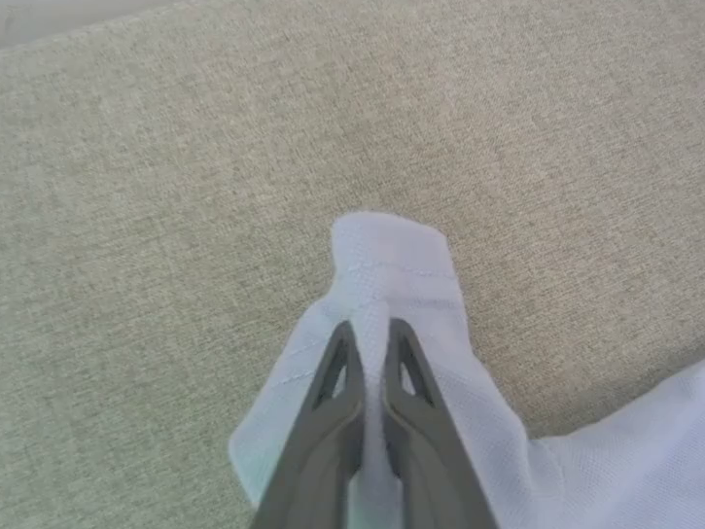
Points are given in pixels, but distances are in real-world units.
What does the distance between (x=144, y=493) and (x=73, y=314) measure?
58 millimetres

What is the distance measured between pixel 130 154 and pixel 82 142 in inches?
0.66

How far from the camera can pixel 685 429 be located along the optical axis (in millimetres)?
149

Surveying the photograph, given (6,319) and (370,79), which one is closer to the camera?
(6,319)

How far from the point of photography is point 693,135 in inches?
7.56

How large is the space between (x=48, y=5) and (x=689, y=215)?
0.344m

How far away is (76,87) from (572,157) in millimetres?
185

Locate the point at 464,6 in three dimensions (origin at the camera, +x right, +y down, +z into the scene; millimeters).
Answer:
(47, -110, 200)

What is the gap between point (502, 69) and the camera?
7.57 inches

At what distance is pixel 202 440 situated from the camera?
14.7 cm

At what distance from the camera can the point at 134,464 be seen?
0.144 m

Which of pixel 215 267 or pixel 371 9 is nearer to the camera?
pixel 215 267

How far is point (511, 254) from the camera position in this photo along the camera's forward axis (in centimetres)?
16.9

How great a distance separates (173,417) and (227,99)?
110 mm

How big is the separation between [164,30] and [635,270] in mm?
199

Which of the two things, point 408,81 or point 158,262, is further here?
point 408,81

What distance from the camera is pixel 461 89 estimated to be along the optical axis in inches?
7.39

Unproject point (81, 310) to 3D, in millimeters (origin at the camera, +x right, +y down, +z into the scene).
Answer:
(-83, 14, 153)

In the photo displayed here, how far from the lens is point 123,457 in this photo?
0.144 m

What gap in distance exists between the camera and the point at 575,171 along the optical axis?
0.181m

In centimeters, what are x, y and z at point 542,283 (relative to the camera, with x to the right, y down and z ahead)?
(6.8, 0.7, 16.8)
